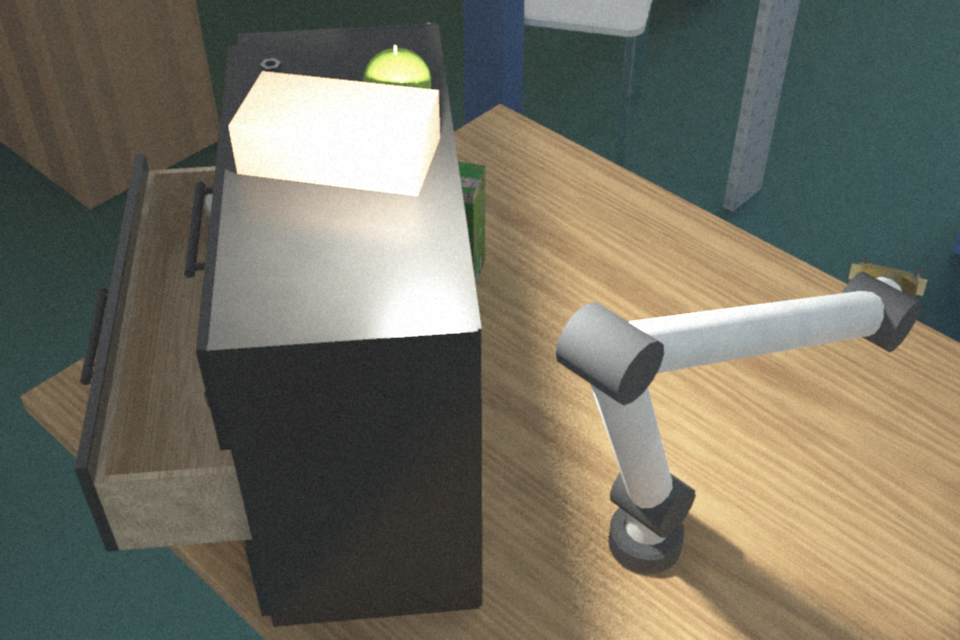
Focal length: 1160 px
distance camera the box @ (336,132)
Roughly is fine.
108 cm
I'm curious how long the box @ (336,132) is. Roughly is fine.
20 cm
